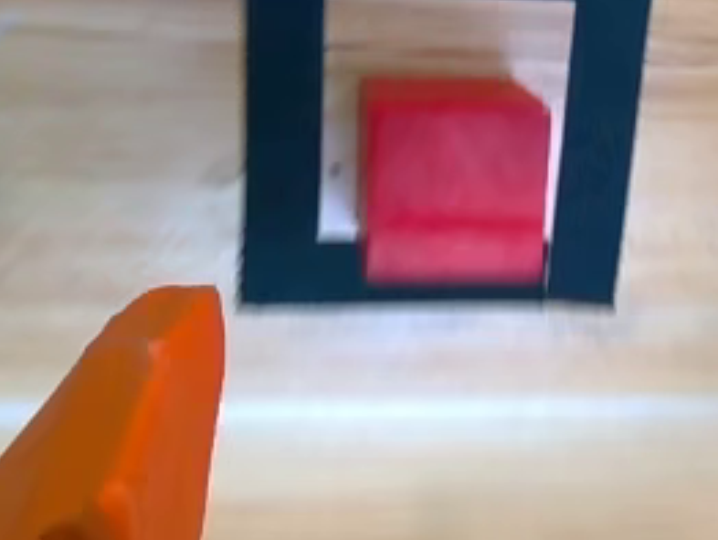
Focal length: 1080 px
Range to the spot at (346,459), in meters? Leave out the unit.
0.303
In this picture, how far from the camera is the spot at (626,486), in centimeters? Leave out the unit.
31.2
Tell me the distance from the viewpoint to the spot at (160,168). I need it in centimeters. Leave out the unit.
27.4
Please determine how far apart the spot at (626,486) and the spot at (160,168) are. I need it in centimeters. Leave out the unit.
16.0
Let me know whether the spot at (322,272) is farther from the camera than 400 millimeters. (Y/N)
N
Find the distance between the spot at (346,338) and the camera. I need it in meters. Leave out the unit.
0.292
